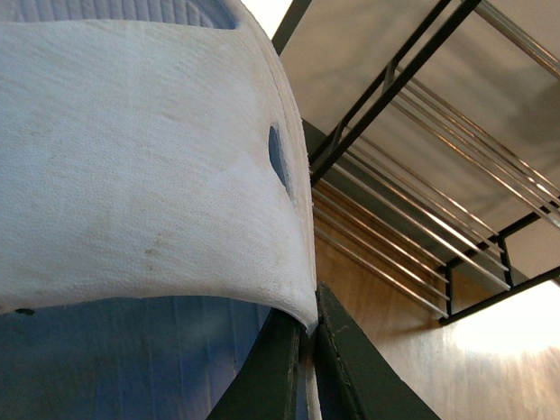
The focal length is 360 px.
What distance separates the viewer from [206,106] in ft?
0.243

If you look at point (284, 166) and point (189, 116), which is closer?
point (189, 116)

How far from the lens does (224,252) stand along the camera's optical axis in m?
0.067

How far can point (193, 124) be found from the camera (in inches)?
2.79

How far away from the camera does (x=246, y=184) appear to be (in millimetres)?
74

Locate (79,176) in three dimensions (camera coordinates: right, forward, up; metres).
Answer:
(-0.035, 0.061, 0.006)

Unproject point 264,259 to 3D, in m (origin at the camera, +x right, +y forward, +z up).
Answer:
(-0.003, 0.073, -0.010)

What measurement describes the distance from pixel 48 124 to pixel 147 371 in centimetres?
8.5

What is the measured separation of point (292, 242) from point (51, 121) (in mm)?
52

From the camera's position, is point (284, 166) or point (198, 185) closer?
point (198, 185)

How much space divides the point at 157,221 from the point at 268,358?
33mm

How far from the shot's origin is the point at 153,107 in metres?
0.068

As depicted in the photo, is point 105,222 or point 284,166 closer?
point 105,222

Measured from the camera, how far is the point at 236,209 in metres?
0.071

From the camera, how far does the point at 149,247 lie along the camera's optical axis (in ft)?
0.198

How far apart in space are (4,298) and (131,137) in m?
0.033

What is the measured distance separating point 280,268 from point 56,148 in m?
0.048

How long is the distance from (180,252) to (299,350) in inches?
1.45

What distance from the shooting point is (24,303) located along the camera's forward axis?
55 millimetres

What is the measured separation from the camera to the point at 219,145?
0.239 feet

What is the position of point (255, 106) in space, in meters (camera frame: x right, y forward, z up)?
(-0.006, 0.088, 0.025)
